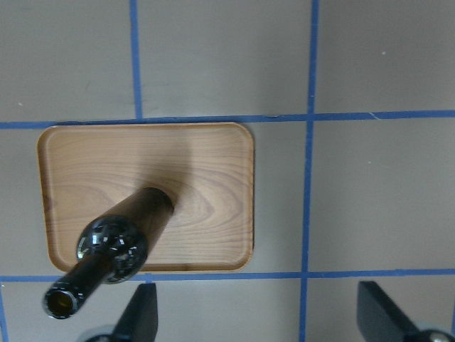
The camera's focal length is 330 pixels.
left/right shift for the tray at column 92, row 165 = 21.5 centimetres left
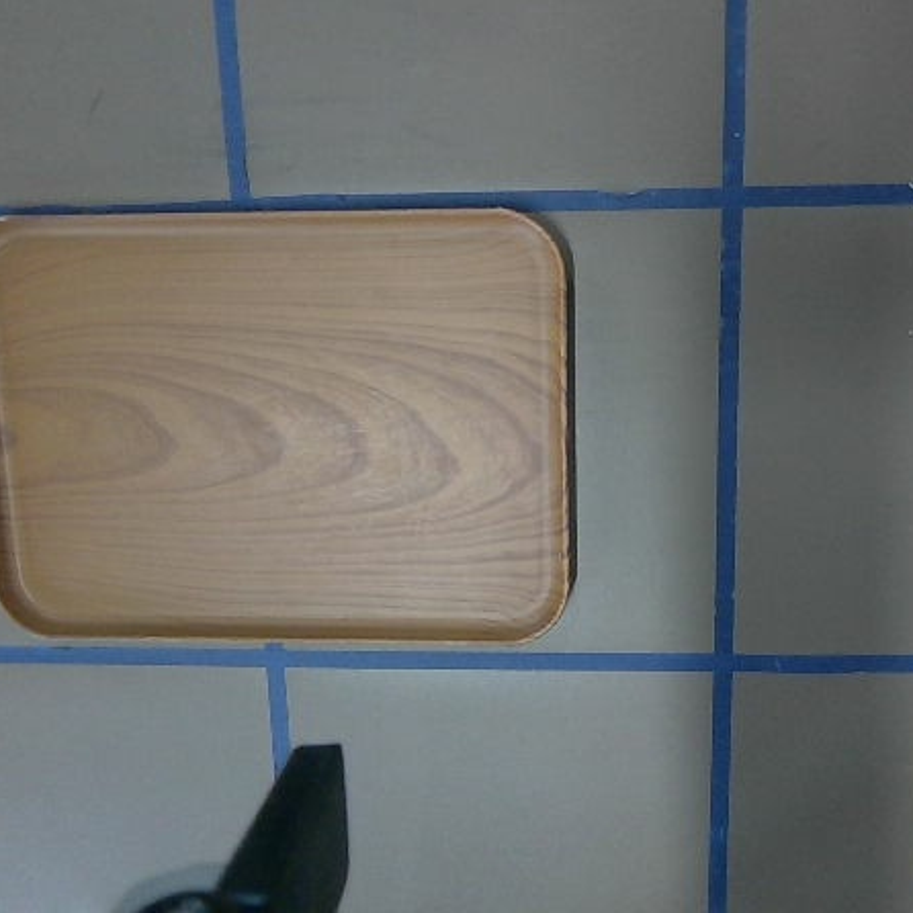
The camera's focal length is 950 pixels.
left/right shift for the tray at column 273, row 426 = 16.1 centimetres left
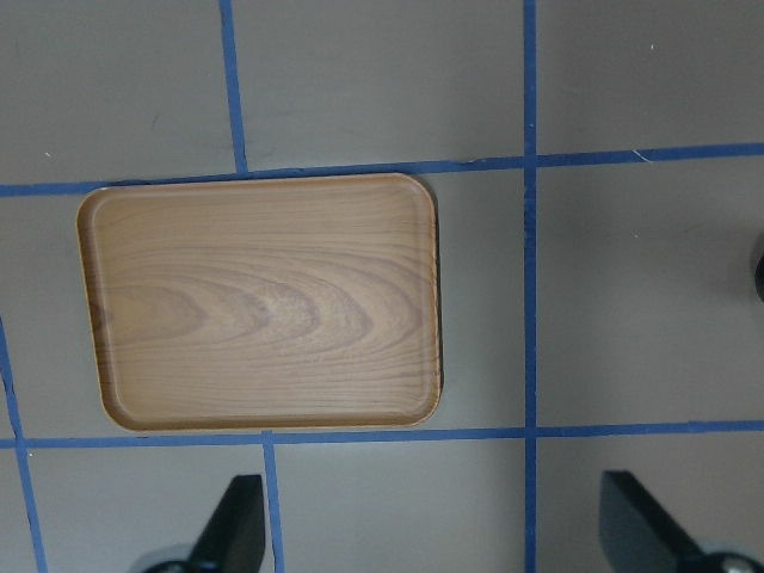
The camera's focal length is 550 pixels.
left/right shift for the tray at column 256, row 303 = 13.0 centimetres left
